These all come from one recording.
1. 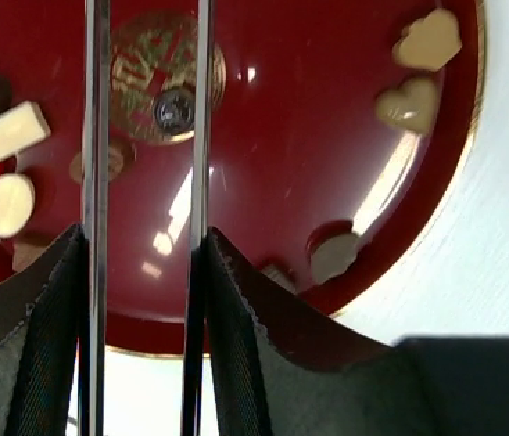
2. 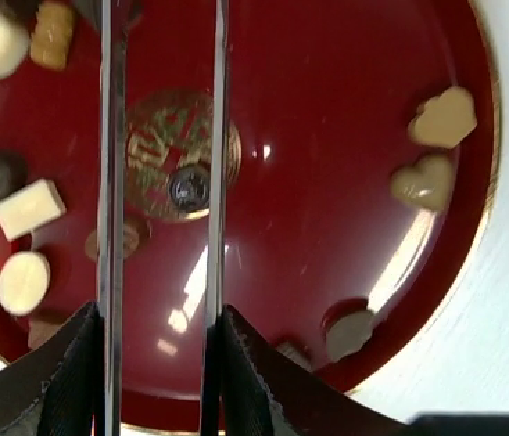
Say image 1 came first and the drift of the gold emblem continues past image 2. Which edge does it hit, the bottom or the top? the bottom
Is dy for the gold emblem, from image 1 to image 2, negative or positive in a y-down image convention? positive
